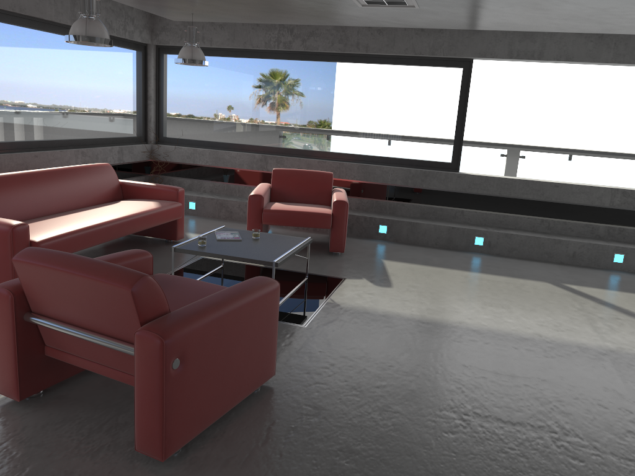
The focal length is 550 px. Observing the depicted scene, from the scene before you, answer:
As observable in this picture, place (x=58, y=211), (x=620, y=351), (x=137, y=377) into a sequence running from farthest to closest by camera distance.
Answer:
1. (x=58, y=211)
2. (x=620, y=351)
3. (x=137, y=377)

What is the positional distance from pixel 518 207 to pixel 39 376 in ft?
20.1

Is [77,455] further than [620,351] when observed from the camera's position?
No

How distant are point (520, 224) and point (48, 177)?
18.8 feet

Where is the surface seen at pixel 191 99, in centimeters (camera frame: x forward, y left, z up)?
(849, 195, 214)

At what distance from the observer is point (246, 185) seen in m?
8.32

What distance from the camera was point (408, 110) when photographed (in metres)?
7.63

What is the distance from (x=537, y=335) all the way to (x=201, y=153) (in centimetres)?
572

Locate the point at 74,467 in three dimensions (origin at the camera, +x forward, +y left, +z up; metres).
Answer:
(2.51, 1.11, -1.04)

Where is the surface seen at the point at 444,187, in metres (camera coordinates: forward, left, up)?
(7.52, -1.73, 0.69)

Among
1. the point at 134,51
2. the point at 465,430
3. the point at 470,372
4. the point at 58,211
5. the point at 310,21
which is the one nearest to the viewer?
the point at 465,430

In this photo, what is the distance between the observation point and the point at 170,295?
3.31 m

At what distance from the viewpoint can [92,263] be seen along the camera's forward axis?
2.58 metres

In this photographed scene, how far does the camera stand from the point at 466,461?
108 inches

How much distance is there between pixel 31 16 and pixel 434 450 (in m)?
6.17

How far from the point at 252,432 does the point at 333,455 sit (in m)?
0.45

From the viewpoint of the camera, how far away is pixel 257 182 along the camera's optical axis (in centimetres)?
826

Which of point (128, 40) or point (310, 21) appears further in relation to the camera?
point (128, 40)

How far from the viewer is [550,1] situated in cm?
443

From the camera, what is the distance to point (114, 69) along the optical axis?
25.4 feet

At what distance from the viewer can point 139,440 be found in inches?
100

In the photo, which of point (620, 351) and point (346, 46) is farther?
point (346, 46)

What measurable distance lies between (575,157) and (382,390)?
24.3ft
